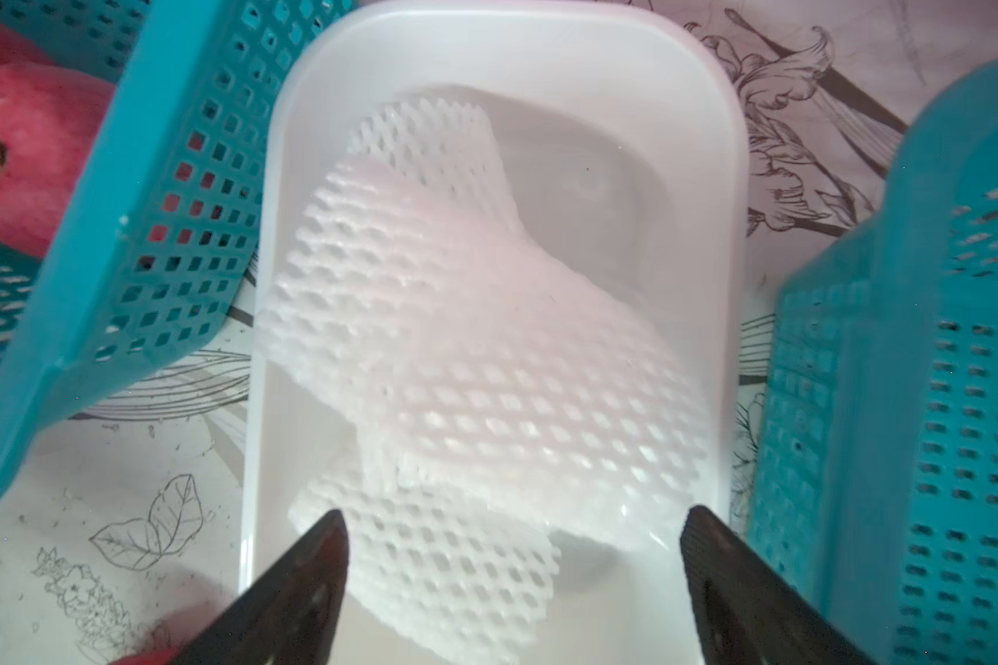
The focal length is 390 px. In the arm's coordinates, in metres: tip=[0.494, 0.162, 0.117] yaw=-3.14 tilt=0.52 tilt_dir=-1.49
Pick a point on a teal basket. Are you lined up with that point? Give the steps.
Teal basket: at (196, 39)
Where the gripper would land: (521, 489)
Offset right in the picture ≈ -0.081 m
Offset up in the picture ≈ 0.114 m
Picture right, in the arm's axes = (cos(yaw), sin(yaw)) = (cos(-3.14), sin(-3.14)) = (-1.000, -0.002)
Picture up, in the arm's axes = (-sin(yaw), cos(yaw)) = (0.002, -1.000)
Move = offset right × picture right + offset up × picture up = -0.081 × (-1.000, -0.002) + 0.114 × (0.002, -1.000) = (0.081, -0.114) m
Target = tip + move = (0.494, 0.162) + (0.081, -0.114) = (0.575, 0.048) m
Length of the move = √(0.081² + (-0.114)²) = 0.140 m
Lined up (within 0.02 m)? 0.140 ≥ 0.02, so no
